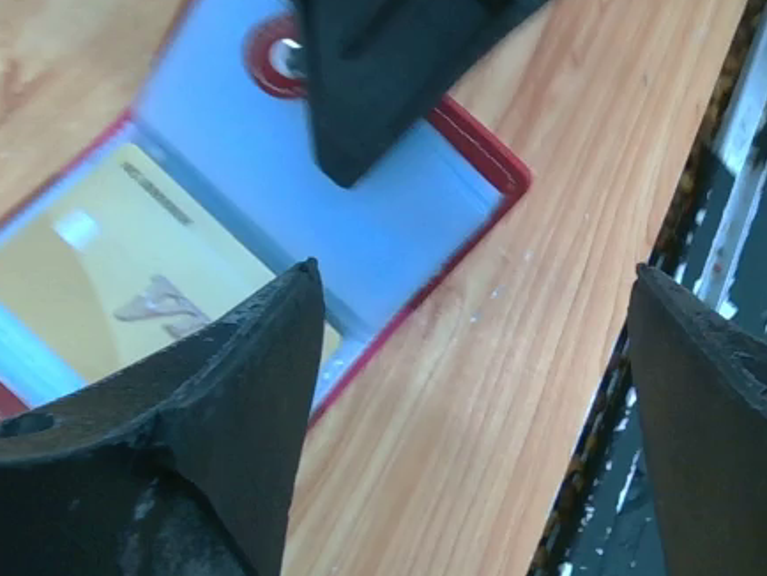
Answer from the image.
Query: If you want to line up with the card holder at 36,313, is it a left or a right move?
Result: Left, as far as I can tell.
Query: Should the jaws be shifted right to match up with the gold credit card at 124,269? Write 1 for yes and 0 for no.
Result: 0
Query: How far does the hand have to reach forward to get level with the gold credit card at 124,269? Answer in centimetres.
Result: I'd say 3.8 cm.
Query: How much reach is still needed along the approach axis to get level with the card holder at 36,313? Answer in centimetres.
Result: 2.5 cm ahead.
